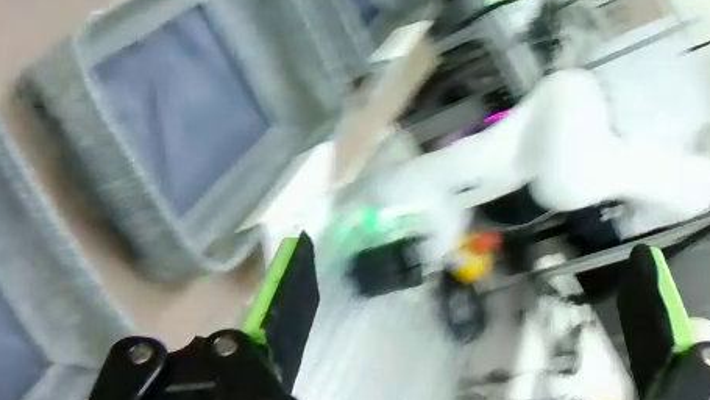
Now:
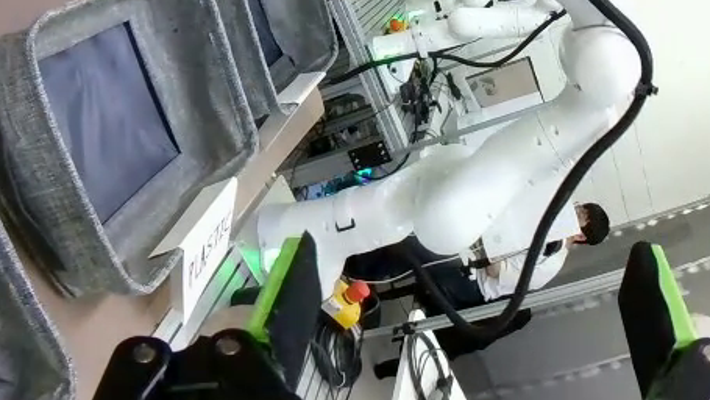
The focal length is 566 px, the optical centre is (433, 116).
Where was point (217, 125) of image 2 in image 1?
[305, 93]
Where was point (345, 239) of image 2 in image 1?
[466, 190]
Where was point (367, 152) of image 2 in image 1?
[502, 94]
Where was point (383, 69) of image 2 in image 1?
[508, 8]
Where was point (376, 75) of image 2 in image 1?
[503, 15]
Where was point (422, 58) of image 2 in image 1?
out of view
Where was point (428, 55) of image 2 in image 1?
out of view
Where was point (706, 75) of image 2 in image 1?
out of view
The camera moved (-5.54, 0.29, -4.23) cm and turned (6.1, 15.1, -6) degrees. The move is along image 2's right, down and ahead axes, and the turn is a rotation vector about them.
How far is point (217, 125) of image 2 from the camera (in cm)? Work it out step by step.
In image 1: (305, 93)
Lens distortion: too large to triangulate
Depth ~ 61.0 cm
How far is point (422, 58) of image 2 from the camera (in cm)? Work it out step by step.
In image 1: out of view, so can't triangulate
Depth ~ 219.3 cm
